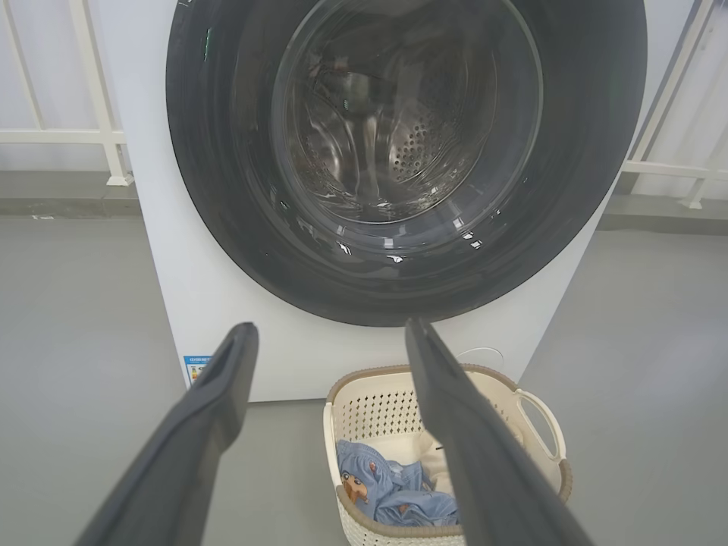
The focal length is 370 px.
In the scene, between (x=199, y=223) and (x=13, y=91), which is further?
(x=13, y=91)

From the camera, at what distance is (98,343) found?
671 mm

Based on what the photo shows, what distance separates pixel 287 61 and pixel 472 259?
0.300 metres

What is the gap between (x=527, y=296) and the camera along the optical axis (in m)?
0.559

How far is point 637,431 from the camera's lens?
2.118 feet

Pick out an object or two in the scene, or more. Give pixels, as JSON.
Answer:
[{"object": "washing machine door", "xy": [404, 114]}]

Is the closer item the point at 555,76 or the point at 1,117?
the point at 555,76

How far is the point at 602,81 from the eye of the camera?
1.202ft

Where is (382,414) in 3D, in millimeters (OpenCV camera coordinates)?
(27, 210, 565)

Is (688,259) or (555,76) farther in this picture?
(688,259)

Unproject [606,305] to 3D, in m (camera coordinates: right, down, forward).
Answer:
(0.603, 0.081, 0.964)

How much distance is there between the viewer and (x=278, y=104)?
14.28 inches

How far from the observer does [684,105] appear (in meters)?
1.267

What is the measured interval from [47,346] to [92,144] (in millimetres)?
646

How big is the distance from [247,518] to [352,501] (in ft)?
0.482

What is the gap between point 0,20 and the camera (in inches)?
29.81

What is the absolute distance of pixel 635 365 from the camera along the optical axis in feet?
2.576

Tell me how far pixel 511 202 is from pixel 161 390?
59.5 cm
